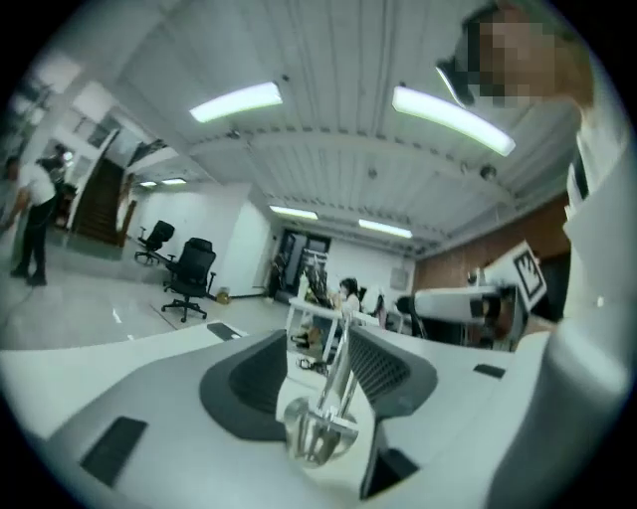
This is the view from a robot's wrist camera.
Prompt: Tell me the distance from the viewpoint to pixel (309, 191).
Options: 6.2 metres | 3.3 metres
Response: 3.3 metres

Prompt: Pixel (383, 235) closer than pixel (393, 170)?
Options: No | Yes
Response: No

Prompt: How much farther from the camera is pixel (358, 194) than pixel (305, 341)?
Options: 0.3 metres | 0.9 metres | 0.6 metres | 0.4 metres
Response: 0.9 metres

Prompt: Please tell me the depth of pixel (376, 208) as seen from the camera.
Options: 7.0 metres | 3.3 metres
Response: 3.3 metres

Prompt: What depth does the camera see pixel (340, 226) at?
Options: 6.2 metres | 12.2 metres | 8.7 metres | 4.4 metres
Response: 4.4 metres

